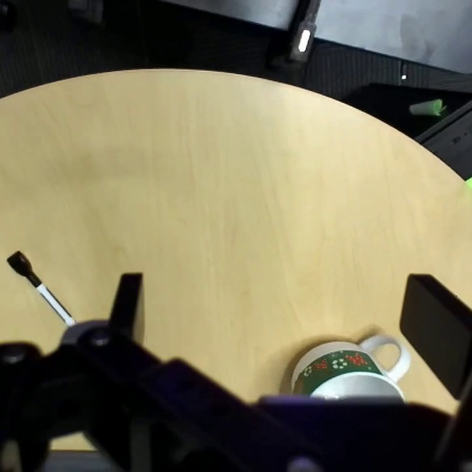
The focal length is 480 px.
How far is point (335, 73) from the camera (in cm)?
125.6
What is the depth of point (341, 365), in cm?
55.2
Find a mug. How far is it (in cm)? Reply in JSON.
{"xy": [339, 372], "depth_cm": 53.8}
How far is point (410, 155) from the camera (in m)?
0.538
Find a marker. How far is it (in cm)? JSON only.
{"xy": [18, 263], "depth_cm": 56.8}
